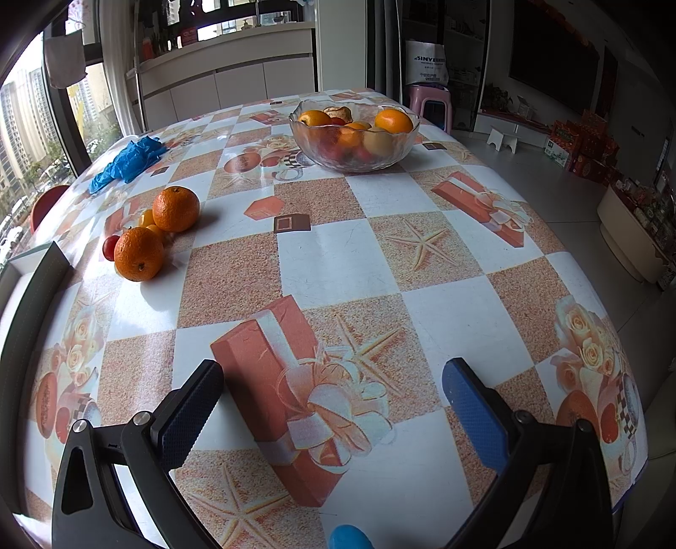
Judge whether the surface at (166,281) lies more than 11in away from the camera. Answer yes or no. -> No
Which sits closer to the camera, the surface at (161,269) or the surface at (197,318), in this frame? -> The surface at (197,318)
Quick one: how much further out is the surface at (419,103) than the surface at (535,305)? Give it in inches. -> 43.3in
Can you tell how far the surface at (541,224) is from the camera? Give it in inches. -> 6.7in
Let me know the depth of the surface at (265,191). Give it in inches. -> 8.0in
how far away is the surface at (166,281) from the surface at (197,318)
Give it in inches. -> 1.8in
